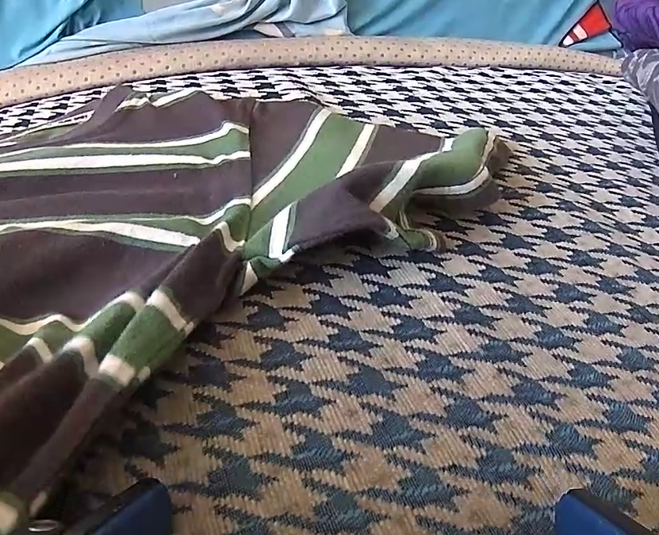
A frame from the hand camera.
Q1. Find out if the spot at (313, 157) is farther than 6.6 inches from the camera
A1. Yes

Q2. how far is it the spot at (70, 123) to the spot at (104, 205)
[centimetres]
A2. 12.2

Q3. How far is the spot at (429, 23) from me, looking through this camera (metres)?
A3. 0.542

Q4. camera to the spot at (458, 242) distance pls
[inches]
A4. 10.6

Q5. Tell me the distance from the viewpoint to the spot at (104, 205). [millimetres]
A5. 267

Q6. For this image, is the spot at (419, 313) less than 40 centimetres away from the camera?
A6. Yes

